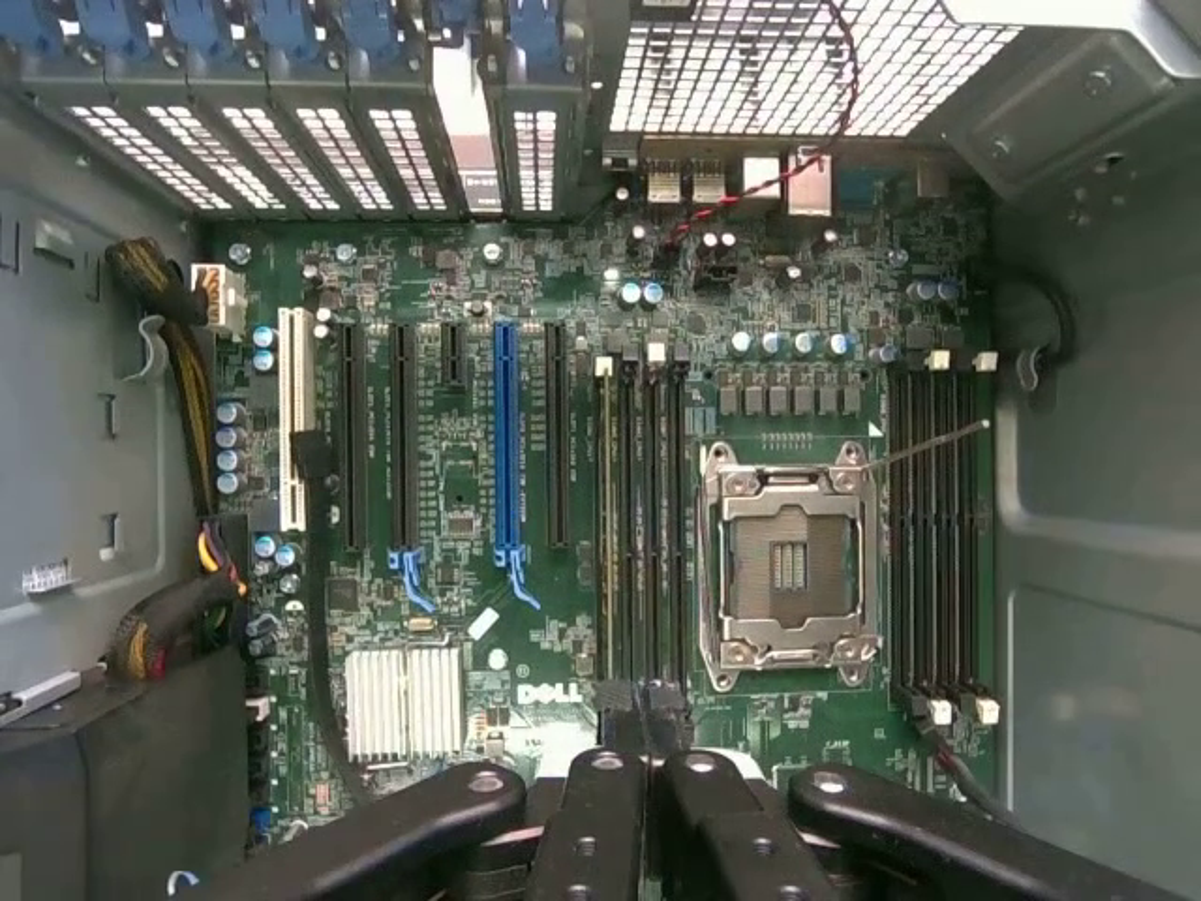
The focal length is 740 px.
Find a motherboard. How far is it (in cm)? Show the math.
Pixel: (607, 427)
Edges: (250, 524), (990, 476)
Size in the image = √((990 - 250)² + (524 - 476)²) = 742 px
Actual size ≈ 30.6 cm
Depth = focal length · actual size / size in the image = 740 · 30.6 / 742 = 30.5 cm
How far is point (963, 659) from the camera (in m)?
0.31
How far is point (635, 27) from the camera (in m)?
0.20
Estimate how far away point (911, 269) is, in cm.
31.3
